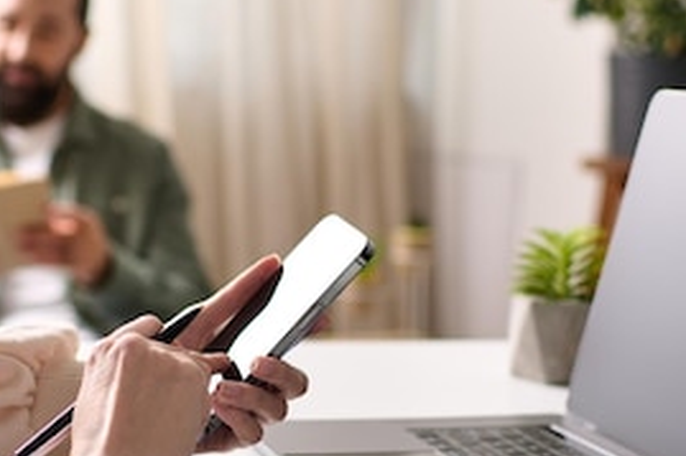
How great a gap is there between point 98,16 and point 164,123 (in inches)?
11.0

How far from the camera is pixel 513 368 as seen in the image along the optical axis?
4.68 ft

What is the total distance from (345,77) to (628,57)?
1017mm

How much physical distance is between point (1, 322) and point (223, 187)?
111cm

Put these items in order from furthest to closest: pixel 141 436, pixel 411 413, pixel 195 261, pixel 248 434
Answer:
1. pixel 195 261
2. pixel 411 413
3. pixel 248 434
4. pixel 141 436

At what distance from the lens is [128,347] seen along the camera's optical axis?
0.87 metres

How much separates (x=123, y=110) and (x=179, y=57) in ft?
0.71

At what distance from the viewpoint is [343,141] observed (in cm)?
371

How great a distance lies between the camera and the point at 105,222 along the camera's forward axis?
289cm

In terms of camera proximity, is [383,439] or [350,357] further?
[350,357]

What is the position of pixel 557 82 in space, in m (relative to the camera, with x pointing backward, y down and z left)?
(-3.40, -0.31, -0.46)

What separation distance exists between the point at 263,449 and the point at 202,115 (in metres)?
2.56

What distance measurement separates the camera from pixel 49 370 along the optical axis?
1084 millimetres

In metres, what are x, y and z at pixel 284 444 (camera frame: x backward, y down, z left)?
(-1.11, 0.16, 0.04)

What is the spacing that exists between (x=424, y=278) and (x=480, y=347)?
2.17 m

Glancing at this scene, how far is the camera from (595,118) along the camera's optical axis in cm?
325

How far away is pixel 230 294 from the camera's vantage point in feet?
3.51

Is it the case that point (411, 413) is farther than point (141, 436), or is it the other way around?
point (411, 413)

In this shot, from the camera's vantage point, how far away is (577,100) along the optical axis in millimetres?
3312

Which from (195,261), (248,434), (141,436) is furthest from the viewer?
(195,261)

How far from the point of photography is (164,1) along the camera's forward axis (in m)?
3.50

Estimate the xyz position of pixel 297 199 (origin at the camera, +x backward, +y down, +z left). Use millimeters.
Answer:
(-3715, -67, 112)

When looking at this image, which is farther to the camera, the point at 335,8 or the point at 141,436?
the point at 335,8
